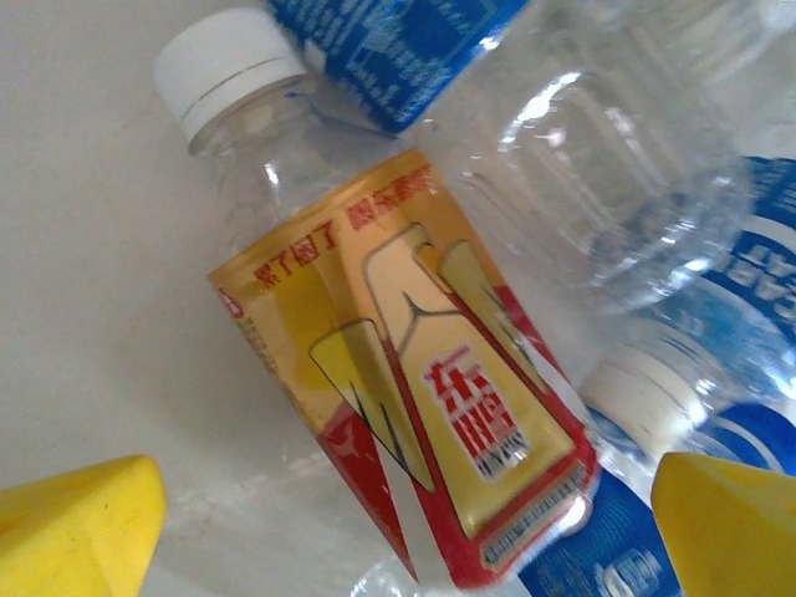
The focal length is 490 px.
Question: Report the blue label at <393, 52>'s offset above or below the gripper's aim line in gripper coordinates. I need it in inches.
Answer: up: 2.9 inches

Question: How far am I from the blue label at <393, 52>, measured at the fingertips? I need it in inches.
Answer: 3.3 inches

